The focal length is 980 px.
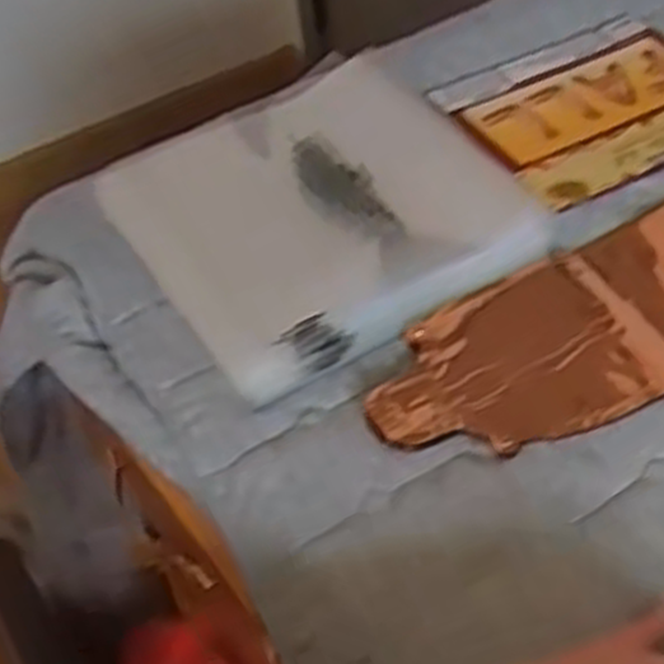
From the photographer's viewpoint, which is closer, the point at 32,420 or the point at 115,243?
the point at 115,243

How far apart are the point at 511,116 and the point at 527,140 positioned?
1.18 inches

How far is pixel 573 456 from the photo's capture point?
48.6 centimetres

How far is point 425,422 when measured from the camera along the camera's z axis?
1.662 ft

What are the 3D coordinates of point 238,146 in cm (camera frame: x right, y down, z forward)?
(-5.5, -11.3, 63.2)

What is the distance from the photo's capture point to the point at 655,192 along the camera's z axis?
0.624 metres

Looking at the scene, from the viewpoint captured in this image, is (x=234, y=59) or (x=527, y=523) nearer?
(x=527, y=523)

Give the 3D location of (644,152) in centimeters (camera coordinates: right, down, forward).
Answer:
(21.0, -12.1, 65.1)

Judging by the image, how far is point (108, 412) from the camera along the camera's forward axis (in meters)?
0.568

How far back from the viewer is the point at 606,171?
64.0cm

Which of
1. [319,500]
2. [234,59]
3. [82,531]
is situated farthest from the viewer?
[234,59]

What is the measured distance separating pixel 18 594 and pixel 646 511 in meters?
0.629

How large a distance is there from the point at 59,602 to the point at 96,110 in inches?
45.50

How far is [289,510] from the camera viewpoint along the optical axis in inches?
18.97

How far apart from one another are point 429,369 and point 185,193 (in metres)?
0.202

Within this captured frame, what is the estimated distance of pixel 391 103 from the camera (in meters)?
0.690

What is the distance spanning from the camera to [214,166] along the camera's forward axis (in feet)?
2.057

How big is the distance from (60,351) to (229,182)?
0.473 ft

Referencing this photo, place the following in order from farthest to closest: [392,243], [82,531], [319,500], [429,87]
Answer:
1. [82,531]
2. [429,87]
3. [392,243]
4. [319,500]

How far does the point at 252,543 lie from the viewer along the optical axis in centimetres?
47.7

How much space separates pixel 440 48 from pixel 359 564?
0.416 m

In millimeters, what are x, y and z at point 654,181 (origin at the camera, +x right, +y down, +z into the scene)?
(211, -98, 631)
